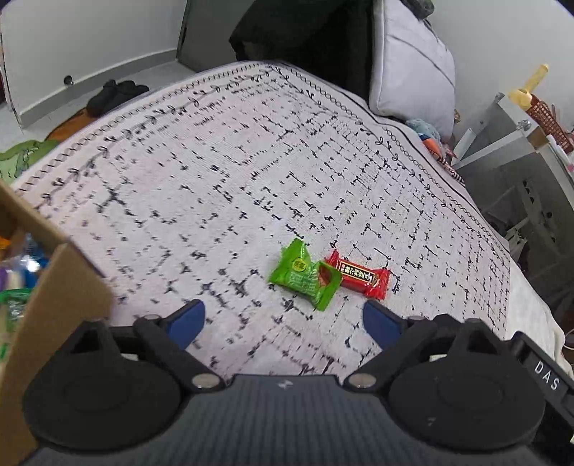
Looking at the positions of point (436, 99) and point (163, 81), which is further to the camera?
point (163, 81)

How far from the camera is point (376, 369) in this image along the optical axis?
6.5 cm

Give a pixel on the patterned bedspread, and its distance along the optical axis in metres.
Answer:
(215, 172), 0.267 metres

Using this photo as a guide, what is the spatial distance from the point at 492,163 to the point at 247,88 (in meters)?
0.51

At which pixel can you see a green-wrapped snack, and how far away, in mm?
(305, 274), 219 mm

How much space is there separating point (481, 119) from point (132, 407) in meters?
0.97

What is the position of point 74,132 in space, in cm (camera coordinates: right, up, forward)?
(-80.5, 41.2, 72.6)

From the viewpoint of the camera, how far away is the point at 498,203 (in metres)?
0.69

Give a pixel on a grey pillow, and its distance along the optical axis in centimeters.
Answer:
(409, 61), 39.1 centimeters

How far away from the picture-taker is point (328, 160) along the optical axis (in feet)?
1.10

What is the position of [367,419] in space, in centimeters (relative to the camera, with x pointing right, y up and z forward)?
(1.8, -3.9, 4.6)

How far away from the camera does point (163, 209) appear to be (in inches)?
9.07

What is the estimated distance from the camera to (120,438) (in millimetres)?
35

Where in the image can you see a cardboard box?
(53, 287)

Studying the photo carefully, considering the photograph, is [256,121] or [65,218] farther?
[256,121]

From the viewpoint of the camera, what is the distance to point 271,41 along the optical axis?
0.39 meters

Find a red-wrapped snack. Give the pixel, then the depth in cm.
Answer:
(359, 274), 25.0 cm

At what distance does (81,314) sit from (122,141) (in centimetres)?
20.4

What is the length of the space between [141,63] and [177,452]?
4.929 feet

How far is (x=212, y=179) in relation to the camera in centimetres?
26.2

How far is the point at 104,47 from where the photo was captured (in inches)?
29.35

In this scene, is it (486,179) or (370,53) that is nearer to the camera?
(370,53)
